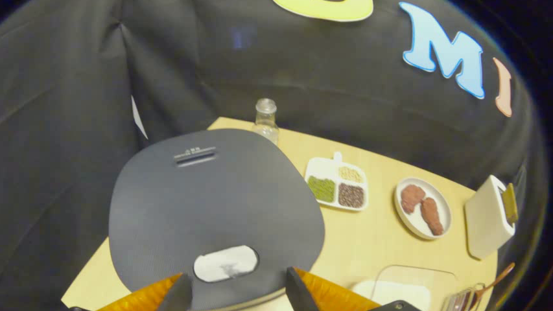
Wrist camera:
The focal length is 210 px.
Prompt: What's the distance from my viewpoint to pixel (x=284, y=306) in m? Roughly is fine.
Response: 0.28 metres

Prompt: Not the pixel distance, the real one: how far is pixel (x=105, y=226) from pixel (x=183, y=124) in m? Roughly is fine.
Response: 0.65 metres

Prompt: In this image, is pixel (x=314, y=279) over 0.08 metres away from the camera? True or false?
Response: True

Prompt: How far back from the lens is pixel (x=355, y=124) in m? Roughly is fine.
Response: 0.69 metres

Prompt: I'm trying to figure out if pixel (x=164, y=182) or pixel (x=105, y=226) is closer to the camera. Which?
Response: Pixel (x=164, y=182)

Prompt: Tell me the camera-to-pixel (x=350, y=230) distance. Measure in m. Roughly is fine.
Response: 0.44 metres

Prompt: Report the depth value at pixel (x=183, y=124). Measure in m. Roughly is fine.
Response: 0.81 metres

